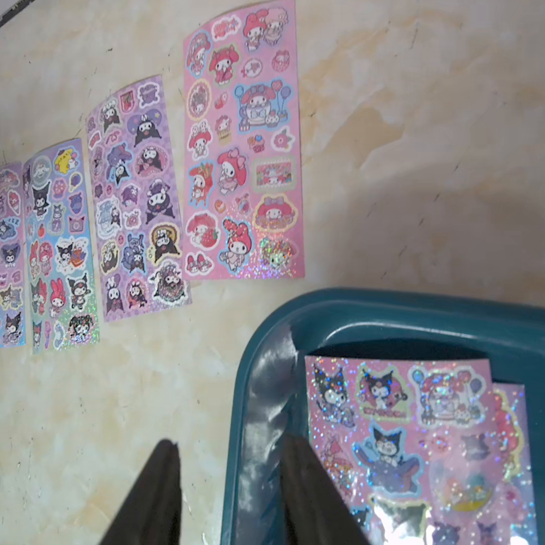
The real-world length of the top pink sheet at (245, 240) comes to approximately 17 centimetres.
